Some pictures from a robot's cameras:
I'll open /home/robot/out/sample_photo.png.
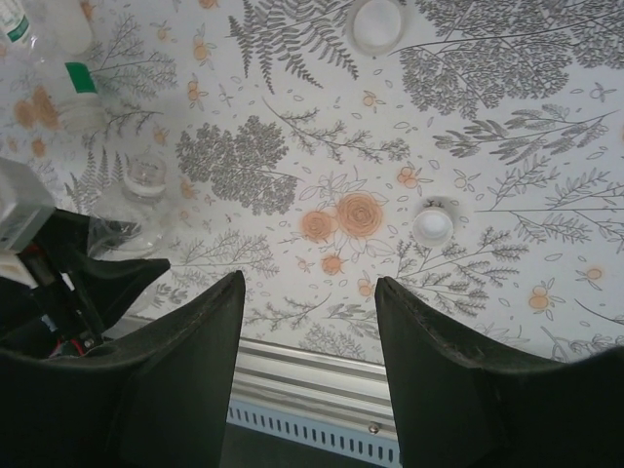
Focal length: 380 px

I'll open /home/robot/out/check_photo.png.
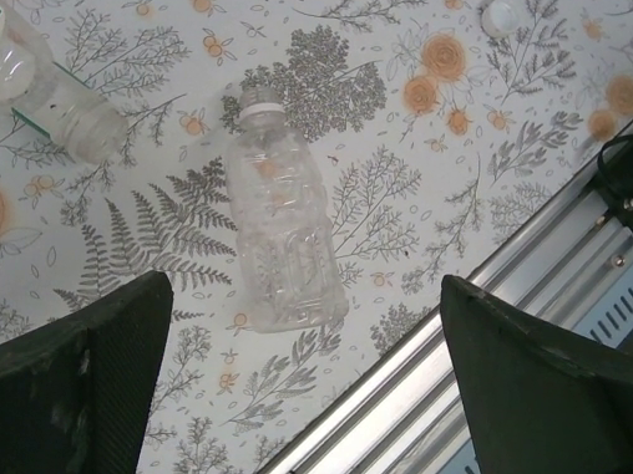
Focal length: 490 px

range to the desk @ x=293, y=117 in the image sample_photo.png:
32.2 cm
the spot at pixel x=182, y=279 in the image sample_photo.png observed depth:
43.0 cm
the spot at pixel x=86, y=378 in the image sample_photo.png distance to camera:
4.6 cm
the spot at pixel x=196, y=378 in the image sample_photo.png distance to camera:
8.8 cm
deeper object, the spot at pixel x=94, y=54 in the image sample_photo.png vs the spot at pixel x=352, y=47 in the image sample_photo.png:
The spot at pixel x=94, y=54 in the image sample_photo.png
